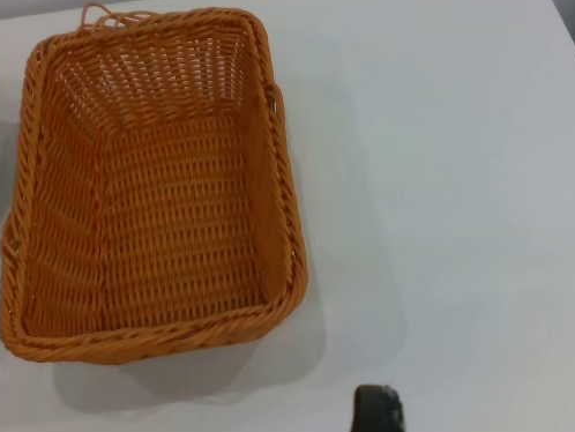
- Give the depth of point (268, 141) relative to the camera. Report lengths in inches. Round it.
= 20
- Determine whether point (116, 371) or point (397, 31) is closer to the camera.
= point (116, 371)
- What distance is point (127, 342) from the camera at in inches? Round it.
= 17
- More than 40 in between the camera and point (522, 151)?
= no
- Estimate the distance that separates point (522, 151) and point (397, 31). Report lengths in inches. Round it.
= 7
